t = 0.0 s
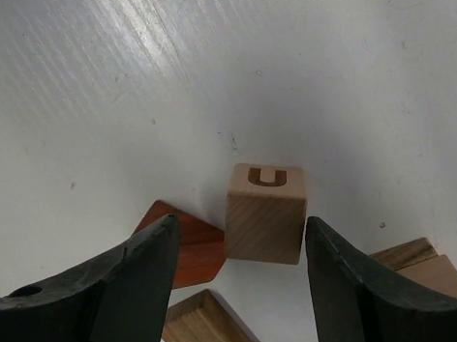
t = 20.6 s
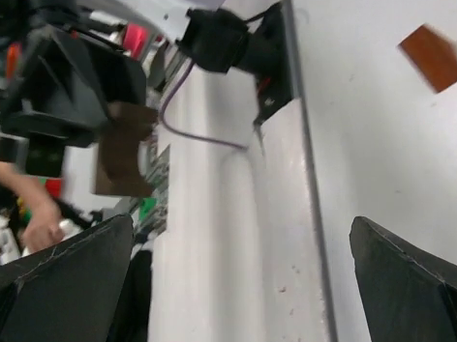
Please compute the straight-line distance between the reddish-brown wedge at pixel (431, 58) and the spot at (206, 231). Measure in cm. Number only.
51.5

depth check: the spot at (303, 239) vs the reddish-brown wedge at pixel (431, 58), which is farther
spot at (303, 239)

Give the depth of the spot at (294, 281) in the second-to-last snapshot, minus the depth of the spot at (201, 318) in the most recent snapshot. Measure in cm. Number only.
-50.2

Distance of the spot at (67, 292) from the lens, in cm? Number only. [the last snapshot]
10.1

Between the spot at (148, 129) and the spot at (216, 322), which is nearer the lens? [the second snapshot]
spot at (148, 129)

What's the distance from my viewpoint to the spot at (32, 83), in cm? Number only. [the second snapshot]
28.9

